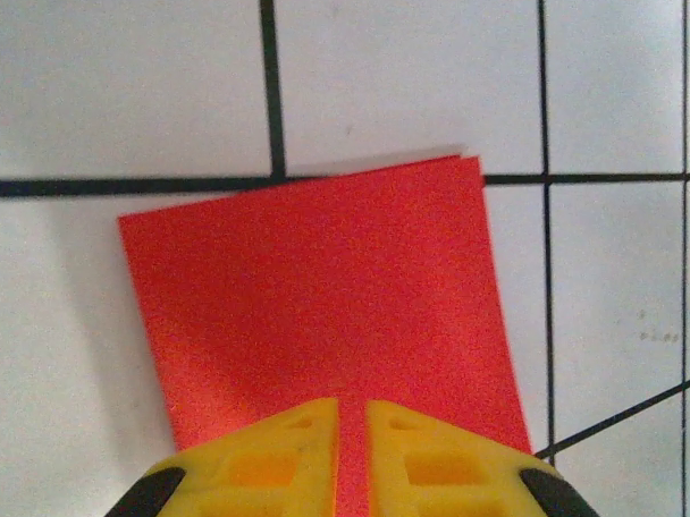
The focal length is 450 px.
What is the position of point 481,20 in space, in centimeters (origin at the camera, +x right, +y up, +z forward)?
(4.3, 7.4, 13.9)

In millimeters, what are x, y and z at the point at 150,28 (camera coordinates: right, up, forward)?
(-41, 48, 93)

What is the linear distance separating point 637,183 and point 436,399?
0.130 metres

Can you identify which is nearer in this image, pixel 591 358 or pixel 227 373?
pixel 227 373

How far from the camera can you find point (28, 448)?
0.086 m

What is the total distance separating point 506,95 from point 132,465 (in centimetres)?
14.8

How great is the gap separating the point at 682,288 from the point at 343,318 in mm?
184

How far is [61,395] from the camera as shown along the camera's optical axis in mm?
88

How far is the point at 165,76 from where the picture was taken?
0.311ft

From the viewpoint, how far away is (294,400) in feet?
0.369

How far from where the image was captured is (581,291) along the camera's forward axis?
0.560ft

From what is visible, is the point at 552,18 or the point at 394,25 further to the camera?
the point at 552,18

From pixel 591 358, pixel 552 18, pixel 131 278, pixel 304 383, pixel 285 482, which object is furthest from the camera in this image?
pixel 591 358

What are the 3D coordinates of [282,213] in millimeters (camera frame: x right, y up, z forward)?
(-15, 11, 109)

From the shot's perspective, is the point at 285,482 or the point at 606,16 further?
the point at 606,16

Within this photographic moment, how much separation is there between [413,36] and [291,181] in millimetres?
57

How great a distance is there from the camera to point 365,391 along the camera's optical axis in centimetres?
12.3

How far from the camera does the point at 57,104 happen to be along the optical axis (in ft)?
0.281

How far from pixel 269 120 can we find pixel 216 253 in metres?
0.034

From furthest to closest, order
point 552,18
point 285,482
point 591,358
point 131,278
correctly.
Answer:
point 591,358 > point 552,18 > point 131,278 > point 285,482

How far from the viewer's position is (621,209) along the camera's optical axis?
0.182 meters

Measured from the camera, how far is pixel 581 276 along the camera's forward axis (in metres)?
0.170

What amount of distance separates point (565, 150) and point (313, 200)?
0.104 meters
